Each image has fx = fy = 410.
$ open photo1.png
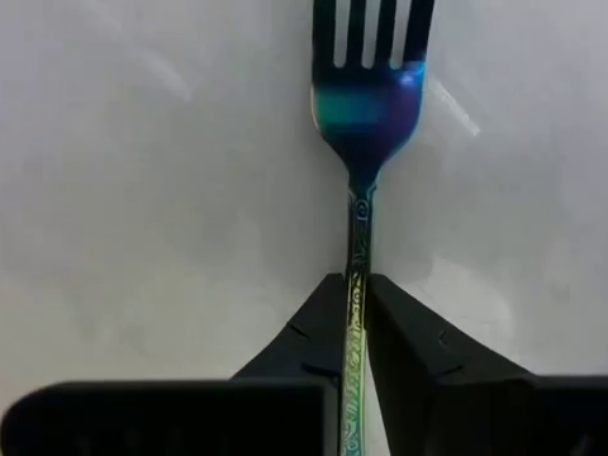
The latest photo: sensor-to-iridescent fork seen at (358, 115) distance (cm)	9.6
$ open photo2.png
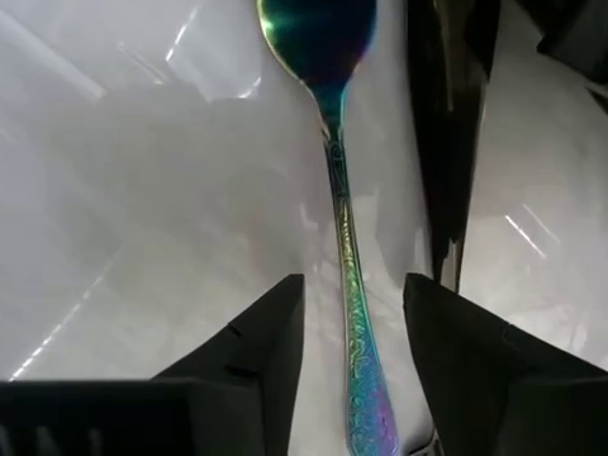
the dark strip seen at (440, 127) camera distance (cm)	10.3
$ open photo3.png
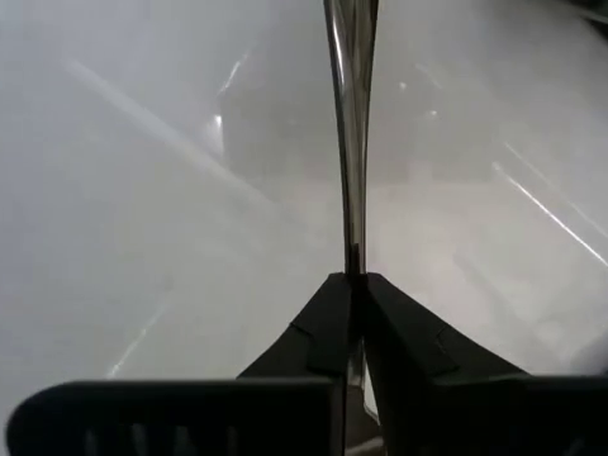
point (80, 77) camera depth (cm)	16.2
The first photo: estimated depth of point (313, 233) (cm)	11.4
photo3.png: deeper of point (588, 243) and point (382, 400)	point (588, 243)
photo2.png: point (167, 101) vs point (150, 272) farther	point (150, 272)
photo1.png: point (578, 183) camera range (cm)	10.7
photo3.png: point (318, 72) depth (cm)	15.3
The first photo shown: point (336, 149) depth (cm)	10.0
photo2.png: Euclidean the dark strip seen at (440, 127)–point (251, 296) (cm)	7.2
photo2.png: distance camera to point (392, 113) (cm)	10.2
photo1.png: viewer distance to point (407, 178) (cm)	10.8
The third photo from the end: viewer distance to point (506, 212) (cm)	11.0
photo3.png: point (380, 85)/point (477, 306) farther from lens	point (477, 306)
